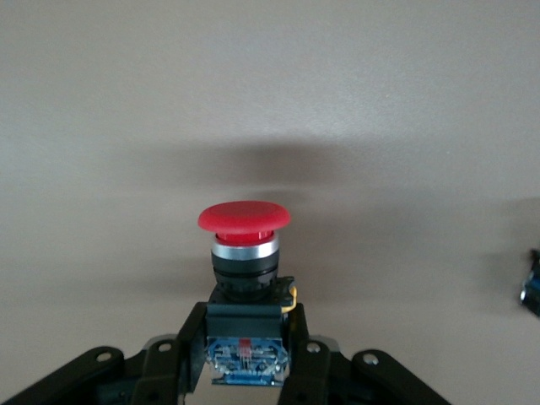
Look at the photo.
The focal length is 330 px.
**how far away is the button at (244,218) from the spot at (180,45)
No need to be exact. Answer in a sentence.**
distance from the spot at (180,45) to the button at (244,218) is roughly 14 cm

**The spot at (78,348) is how far from the camera? No need to be exact. Answer in a sentence.**
The spot at (78,348) has a depth from the camera of 25 cm.

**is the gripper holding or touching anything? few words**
Looks like the red-topped part's mount

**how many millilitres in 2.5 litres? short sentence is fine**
2.5 litres is 2500 millilitres.

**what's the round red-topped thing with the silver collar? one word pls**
Button

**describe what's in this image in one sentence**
A red mushroom-style push button with a silver collar sits on a black mount with a translucent blue part below it, between black gripper arms, in front of a plain light grey surface.

**Tell which is farther away: the button at (244,218) or the spot at (322,192). Answer in a sentence.**
Between the spot at (322,192) and the button at (244,218), the one that lies farther from the camera is the spot at (322,192).

**what depth is the spot at (256,234) at
No need to be exact. Answer in a sentence.**
The camera is separated from the spot at (256,234) by 14 cm.

